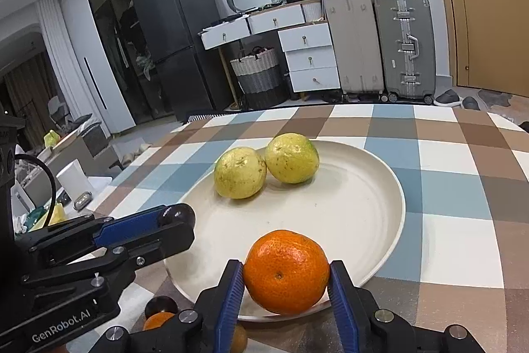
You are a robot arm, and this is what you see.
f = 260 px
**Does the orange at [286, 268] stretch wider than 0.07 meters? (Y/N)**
N

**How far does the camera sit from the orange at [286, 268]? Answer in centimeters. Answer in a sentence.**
The camera is separated from the orange at [286, 268] by 10.8 centimeters.

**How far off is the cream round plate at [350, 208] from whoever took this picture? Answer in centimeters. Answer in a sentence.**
Along the camera's viewing axis, the cream round plate at [350, 208] is 20.6 centimeters out.

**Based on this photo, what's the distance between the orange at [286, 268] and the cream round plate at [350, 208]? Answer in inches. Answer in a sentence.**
The 3D distance between the orange at [286, 268] and the cream round plate at [350, 208] comes to 4.5 inches.

